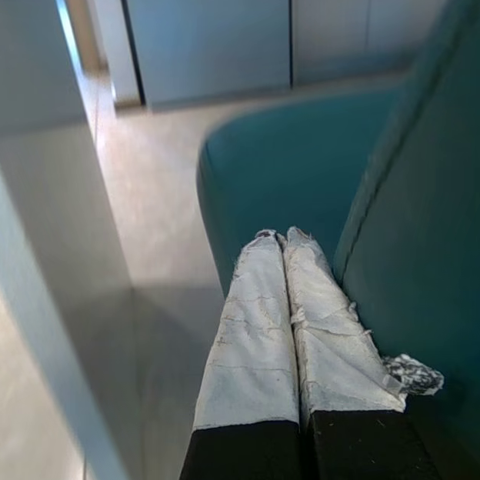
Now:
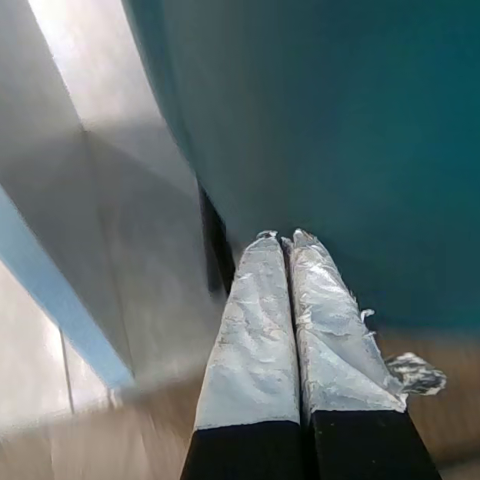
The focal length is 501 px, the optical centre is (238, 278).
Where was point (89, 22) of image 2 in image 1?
[150, 199]
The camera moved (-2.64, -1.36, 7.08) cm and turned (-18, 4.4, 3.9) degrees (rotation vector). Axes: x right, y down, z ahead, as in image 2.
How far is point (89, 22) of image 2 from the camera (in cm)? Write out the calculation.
Same point in image 1: (150, 199)
Lens distortion: small
Without the rotation = (150, 199) rotated by (18, -4.4, -3.9) degrees = (86, 29)
Parallax in y = 29 - 22 = 7 px, too small to triangulate
Estimated depth: about 135.1 cm
